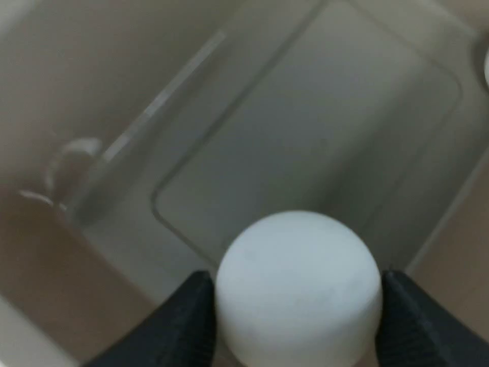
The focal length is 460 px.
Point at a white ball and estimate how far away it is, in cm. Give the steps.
Pixel: (299, 294)
Endpoints: (215, 289), (380, 289)
Size in the image = 380 - 215 = 165 px
Physical size ≈ 3.8 cm
Distance from the camera = focal length * physical size / size in the image = 460 * 3.8 / 165 = 10.6 cm
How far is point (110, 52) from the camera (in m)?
0.201
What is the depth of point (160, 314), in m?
0.092
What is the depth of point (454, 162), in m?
0.281
